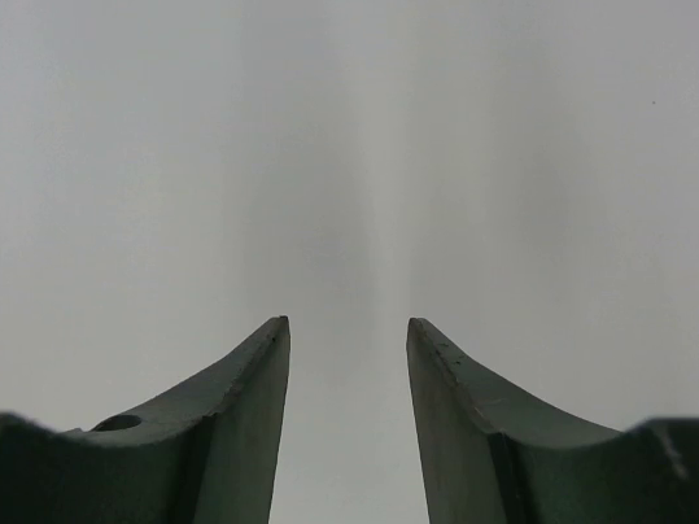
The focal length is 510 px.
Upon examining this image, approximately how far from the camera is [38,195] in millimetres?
465

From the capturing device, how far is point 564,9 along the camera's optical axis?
37.4 cm

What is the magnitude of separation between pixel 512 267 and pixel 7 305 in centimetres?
44.4

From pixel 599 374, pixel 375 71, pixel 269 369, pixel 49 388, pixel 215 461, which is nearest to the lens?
pixel 215 461

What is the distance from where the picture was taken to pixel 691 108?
13.82 inches

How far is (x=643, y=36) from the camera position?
36.0 centimetres

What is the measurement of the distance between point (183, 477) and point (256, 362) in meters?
0.044

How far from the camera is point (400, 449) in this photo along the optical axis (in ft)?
1.266

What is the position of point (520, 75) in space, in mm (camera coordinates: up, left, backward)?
(138, -126, -378)

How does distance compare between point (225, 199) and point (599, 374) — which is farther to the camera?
point (225, 199)

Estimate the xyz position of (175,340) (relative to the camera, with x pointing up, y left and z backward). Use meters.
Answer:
(-0.065, 0.146, -0.427)

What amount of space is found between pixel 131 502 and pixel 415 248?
1.135 feet

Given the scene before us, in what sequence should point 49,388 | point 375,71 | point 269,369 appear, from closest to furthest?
1. point 269,369
2. point 375,71
3. point 49,388

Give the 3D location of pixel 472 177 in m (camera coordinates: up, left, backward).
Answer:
(0.064, -0.091, -0.382)

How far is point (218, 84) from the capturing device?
0.434 m

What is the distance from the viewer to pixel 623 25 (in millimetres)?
364

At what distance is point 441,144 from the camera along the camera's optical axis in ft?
1.273

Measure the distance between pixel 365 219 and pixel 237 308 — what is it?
126 mm

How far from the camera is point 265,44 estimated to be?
16.84 inches

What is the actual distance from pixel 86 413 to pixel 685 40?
55.1cm

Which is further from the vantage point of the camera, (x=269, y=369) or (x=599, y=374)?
(x=599, y=374)

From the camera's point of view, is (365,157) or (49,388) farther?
(49,388)

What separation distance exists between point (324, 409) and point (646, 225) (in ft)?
0.886
